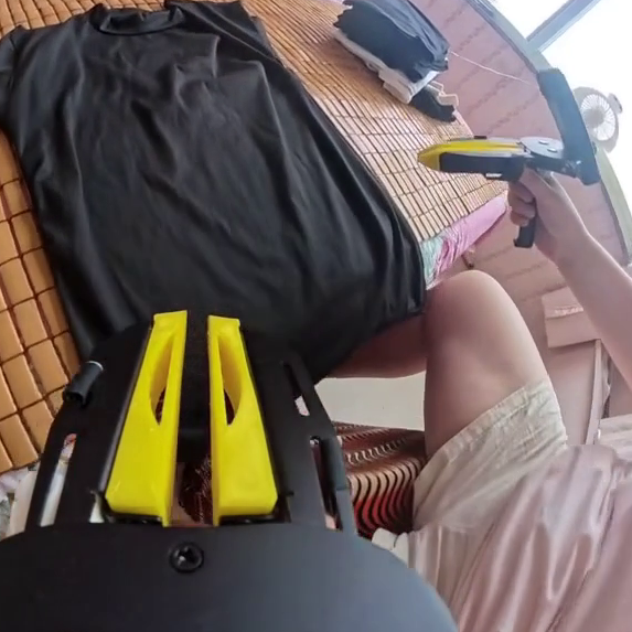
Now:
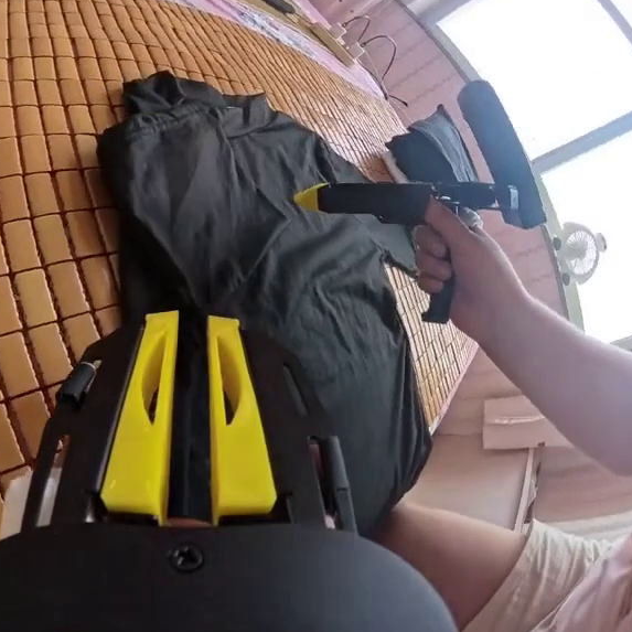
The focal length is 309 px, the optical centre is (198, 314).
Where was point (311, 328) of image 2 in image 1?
[224, 118]
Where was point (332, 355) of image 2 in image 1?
[252, 137]
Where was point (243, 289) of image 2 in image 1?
[155, 97]
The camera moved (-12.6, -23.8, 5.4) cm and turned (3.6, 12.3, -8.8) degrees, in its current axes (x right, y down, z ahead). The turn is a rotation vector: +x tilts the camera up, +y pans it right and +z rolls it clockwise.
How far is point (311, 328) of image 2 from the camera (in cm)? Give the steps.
In image 1: (224, 118)
Lens distortion: too large to triangulate
Estimated depth ≈ 31.1 cm
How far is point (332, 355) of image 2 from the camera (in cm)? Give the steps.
In image 1: (252, 137)
Lens distortion: too large to triangulate
Estimated depth ≈ 32.0 cm
